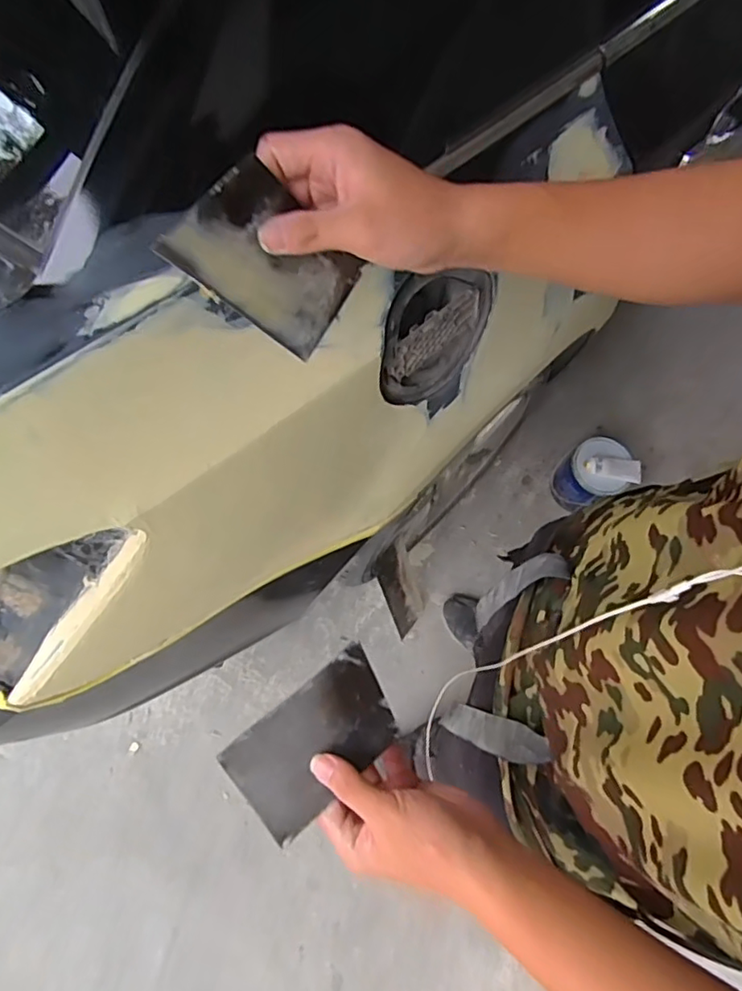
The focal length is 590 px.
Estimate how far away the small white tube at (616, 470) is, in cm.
135.5
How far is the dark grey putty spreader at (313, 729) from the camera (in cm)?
41.7
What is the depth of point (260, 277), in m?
0.360
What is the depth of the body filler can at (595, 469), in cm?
142.0
